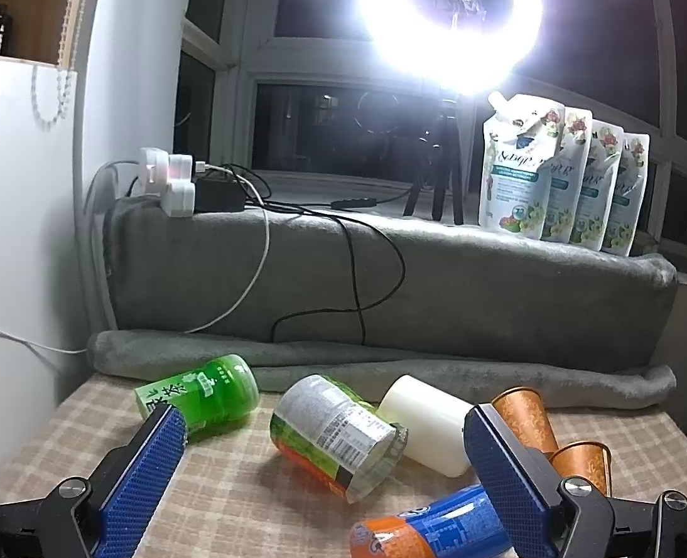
What is the distance between the camera and point column 404, row 295? A rough figure will do. -> 445 millimetres
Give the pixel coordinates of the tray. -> I can't spot any tray.
Straight-line distance, the blue-and-orange labelled plastic cup at column 427, row 544 to point column 325, row 53? A rough figure will do. -> 1187 millimetres
